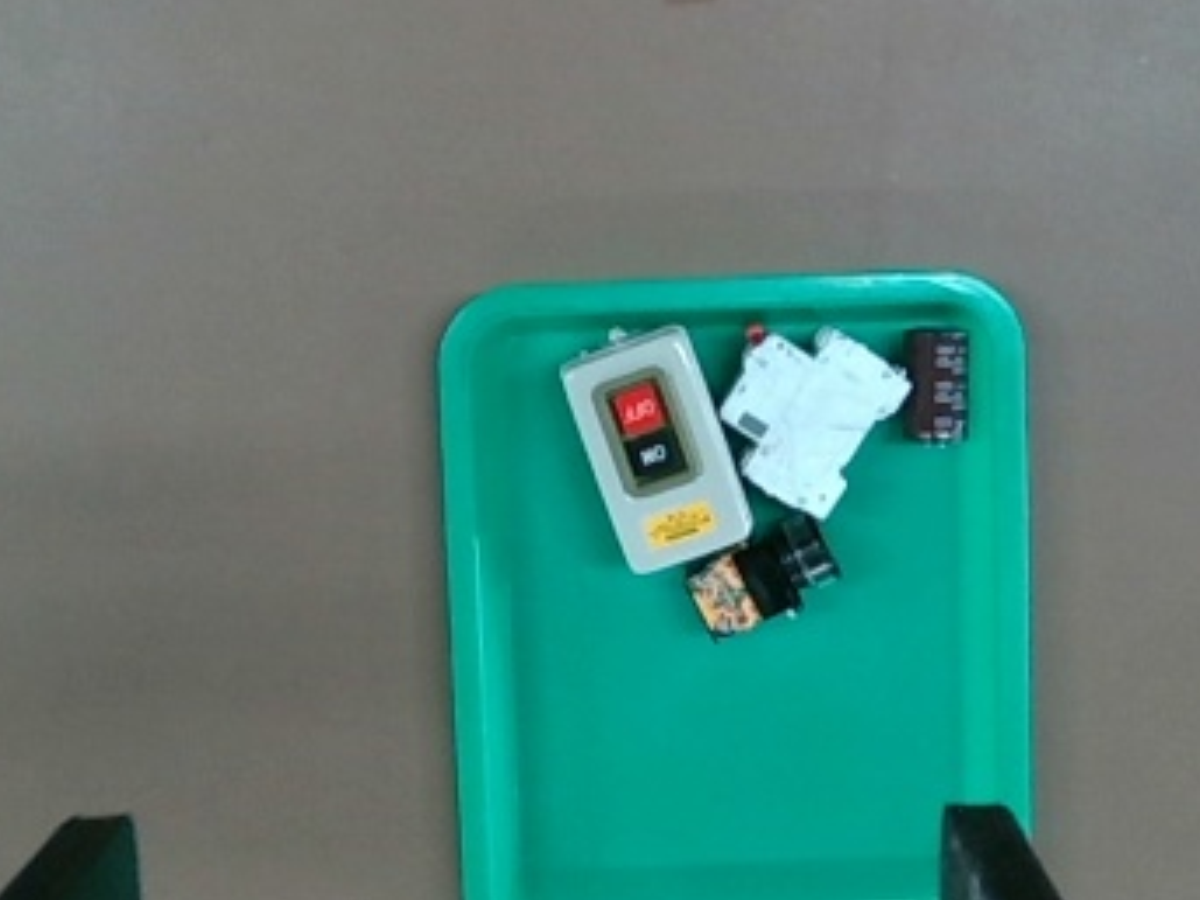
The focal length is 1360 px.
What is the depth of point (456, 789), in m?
0.651
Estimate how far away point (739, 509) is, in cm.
59.2
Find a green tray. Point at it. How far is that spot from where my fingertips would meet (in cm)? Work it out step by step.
Where the fingertips would meet: at (548, 836), depth ≈ 16.4 cm
Green tray: at (523, 866), depth ≈ 64.8 cm
Ahead = object depth - fingertip depth = 64.8 - 16.4 = 48.4 cm
Right of the fingertips ≈ -4.3 cm
Down from the fingertips ≈ 19.8 cm
Straight-line distance = √(ahead² + right² + down²) = √(48.4² + (-4.3)² + 19.8²) = 52.5 cm
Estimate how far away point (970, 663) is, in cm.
64.0
